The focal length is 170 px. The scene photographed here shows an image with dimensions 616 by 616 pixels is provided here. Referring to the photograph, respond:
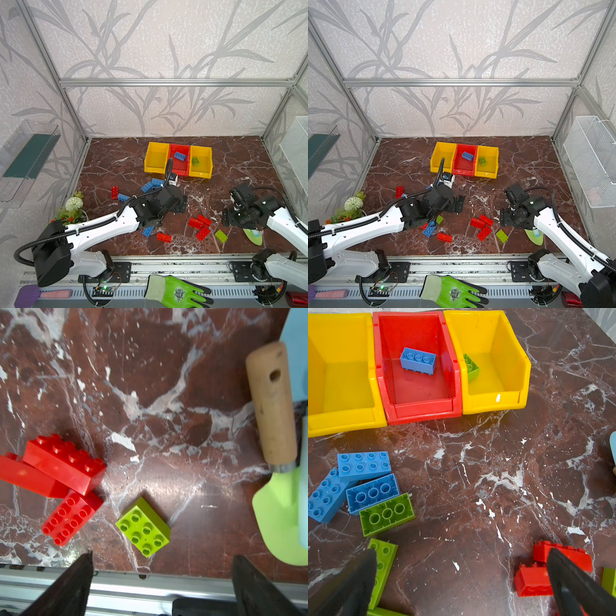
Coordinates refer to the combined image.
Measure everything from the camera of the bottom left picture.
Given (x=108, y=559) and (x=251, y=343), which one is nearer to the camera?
(x=251, y=343)

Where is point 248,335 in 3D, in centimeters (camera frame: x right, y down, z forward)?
(7.3, -9.1, 13.2)

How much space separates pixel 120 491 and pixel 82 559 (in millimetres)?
101

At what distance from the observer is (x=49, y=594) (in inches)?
2.67

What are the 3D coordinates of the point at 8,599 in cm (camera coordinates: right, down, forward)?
(-22.1, 19.6, 26.9)

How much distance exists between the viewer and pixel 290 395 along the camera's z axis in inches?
4.42

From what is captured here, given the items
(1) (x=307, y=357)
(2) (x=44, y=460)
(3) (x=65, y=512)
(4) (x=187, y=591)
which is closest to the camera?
(1) (x=307, y=357)

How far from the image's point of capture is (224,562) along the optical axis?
0.187 meters

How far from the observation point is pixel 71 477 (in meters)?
0.156

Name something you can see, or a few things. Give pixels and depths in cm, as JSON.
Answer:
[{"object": "wooden handle", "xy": [274, 414], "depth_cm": 11.7}, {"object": "lone green lego", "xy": [143, 526], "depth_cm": 16.8}]

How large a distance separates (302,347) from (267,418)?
2.13 inches

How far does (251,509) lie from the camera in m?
0.167

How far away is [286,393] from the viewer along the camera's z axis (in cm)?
11.0

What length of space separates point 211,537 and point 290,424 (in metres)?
0.123

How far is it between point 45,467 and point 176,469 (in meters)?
0.118

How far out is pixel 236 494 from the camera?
0.543ft

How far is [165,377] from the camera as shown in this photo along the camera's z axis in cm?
15.0

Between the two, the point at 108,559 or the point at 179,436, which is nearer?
the point at 179,436
